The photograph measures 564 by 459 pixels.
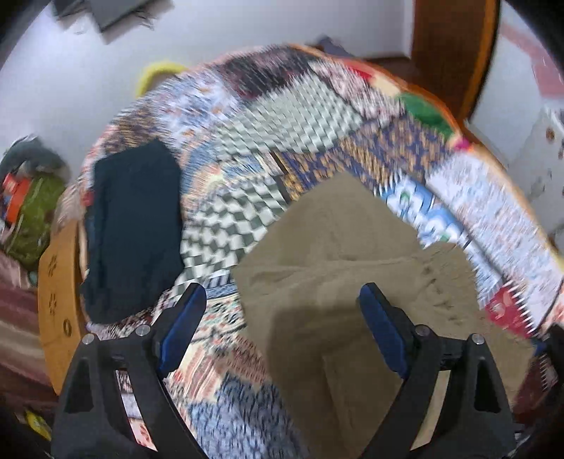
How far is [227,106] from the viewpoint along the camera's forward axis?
42.1cm

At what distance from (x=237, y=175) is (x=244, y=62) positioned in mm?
405

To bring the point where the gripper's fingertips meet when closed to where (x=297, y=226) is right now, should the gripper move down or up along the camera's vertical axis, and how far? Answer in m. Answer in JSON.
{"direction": "up", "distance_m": 0.036}

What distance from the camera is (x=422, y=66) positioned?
123.8 centimetres

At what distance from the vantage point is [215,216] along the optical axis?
23.9cm

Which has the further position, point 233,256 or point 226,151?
point 226,151

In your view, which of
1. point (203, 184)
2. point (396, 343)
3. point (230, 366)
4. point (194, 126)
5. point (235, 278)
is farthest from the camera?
point (194, 126)

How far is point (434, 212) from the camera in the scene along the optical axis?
0.734 ft

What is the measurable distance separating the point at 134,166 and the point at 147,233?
0.159 m

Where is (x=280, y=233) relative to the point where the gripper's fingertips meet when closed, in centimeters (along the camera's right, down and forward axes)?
(-0.2, -2.9, 7.4)

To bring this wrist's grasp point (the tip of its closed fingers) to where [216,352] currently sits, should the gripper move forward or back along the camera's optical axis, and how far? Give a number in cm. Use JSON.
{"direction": "forward", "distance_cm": 2.9}

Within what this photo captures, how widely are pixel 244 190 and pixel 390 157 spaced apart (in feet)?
0.701

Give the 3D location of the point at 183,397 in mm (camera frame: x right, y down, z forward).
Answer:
(-89, 152, 134)

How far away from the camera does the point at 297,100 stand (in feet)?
1.275

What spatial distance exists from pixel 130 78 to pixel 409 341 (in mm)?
1445

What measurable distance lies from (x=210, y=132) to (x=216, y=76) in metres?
0.212

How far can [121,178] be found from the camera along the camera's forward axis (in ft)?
1.041

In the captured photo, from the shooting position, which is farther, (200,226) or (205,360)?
(200,226)

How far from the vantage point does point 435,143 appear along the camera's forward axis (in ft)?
0.844

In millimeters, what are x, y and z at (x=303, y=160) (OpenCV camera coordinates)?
(29, -99, 307)

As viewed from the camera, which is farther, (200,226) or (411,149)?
(411,149)

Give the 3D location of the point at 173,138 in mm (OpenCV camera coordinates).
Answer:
(-257, -207, 429)

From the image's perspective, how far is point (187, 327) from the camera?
0.263 feet

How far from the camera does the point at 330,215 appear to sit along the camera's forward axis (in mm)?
207

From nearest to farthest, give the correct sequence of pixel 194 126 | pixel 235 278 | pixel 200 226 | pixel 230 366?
pixel 230 366 → pixel 235 278 → pixel 200 226 → pixel 194 126

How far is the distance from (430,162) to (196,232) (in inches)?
12.90

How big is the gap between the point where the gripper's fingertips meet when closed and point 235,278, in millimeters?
76
